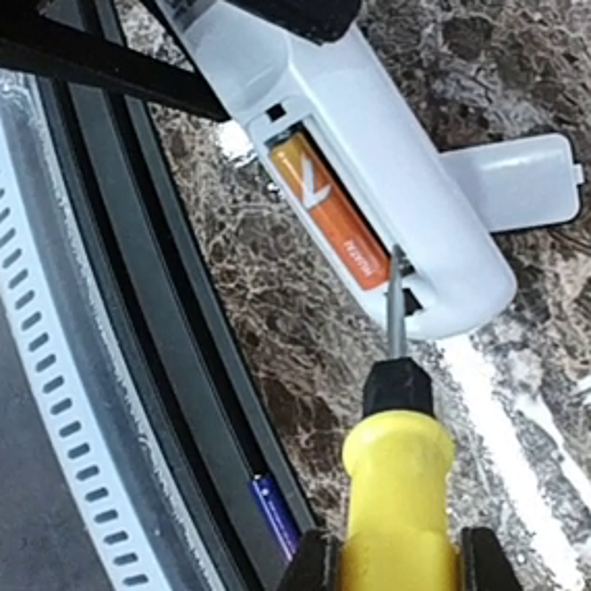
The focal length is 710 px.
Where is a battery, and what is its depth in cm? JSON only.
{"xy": [314, 185], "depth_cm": 16.7}
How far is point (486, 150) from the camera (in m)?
0.224
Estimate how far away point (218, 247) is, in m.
0.266
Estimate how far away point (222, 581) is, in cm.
26.2
